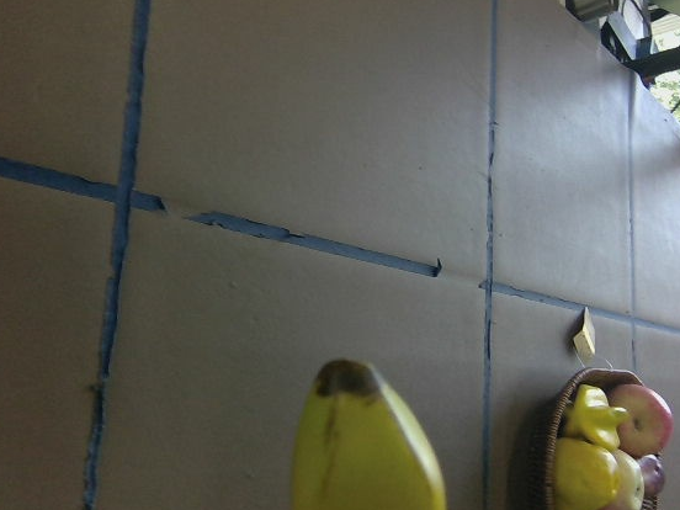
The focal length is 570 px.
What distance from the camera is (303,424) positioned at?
0.134m

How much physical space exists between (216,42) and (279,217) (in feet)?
0.415

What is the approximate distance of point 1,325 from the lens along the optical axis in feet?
0.930

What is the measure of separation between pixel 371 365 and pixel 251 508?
0.146m

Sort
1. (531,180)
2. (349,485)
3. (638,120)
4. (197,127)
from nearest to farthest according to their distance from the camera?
(349,485) < (197,127) < (531,180) < (638,120)

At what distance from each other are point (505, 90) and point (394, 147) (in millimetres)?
218

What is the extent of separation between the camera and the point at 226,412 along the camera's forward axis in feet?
1.222

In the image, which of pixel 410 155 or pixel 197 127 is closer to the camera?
pixel 197 127

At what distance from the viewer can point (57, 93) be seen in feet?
1.015

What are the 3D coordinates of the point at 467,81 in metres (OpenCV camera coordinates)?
(0.132, -0.180, 0.599)

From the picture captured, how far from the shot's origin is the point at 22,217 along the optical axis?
29.3 cm

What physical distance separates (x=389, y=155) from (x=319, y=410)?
39.7 cm

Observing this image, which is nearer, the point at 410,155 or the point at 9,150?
the point at 9,150

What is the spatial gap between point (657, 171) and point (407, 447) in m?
1.043

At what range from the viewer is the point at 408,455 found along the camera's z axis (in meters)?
0.122

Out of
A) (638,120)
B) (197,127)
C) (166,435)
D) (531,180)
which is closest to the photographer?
(166,435)

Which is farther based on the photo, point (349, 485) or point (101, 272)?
point (101, 272)

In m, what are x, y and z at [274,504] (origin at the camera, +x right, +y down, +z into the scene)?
(-0.045, 0.172, 0.394)

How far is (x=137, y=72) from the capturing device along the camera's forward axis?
0.344 m

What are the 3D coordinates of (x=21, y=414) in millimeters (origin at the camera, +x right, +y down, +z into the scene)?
(-163, 82, 288)

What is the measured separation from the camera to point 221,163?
0.382 metres

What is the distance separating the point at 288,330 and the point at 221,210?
0.101 meters

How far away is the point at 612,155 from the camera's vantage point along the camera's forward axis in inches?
34.05
